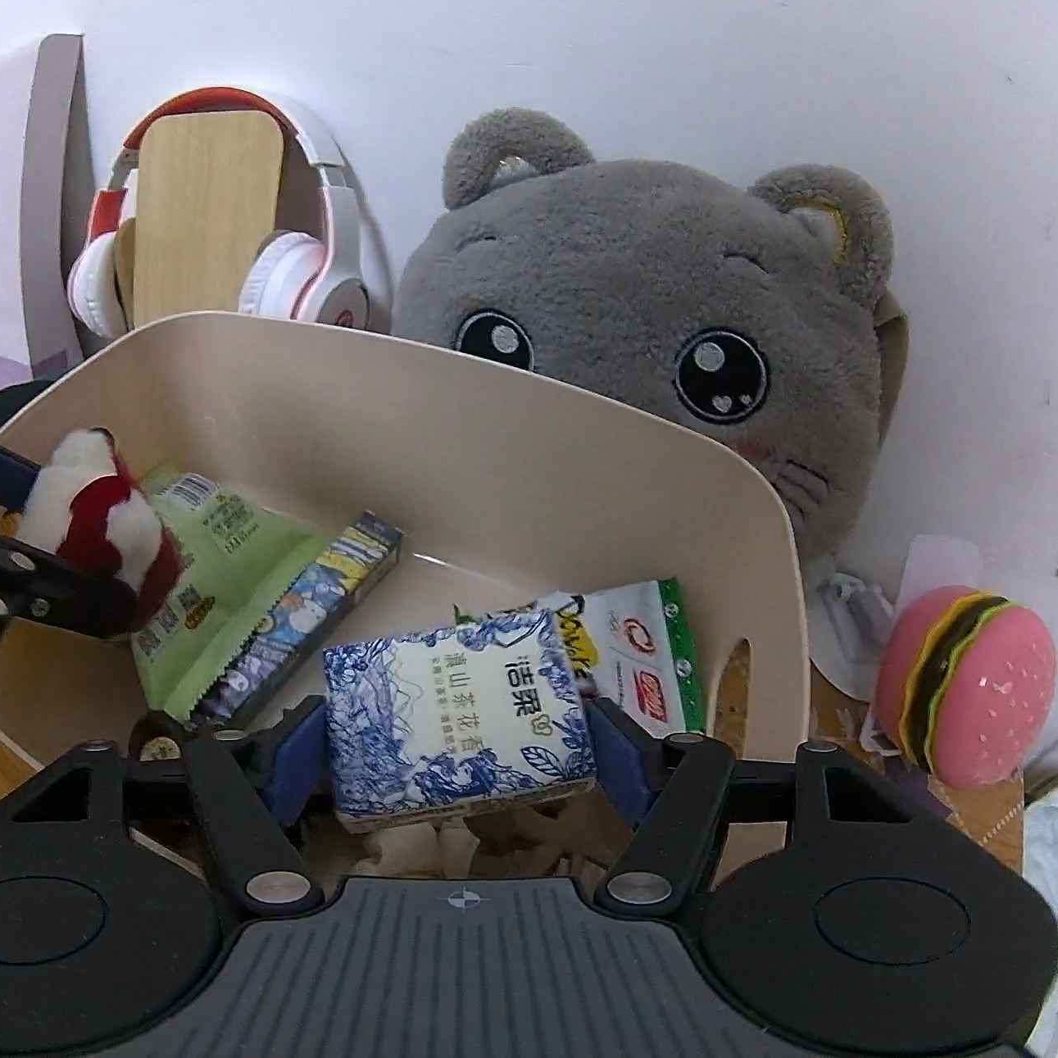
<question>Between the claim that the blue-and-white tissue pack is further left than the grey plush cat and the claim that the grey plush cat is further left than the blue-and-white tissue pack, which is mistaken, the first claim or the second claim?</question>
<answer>the second claim</answer>
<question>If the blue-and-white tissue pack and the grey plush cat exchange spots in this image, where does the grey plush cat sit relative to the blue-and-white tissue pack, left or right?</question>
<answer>left</answer>
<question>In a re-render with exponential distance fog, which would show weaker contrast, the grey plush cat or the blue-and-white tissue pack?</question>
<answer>the grey plush cat</answer>
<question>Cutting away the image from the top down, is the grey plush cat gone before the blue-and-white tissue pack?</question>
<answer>yes</answer>
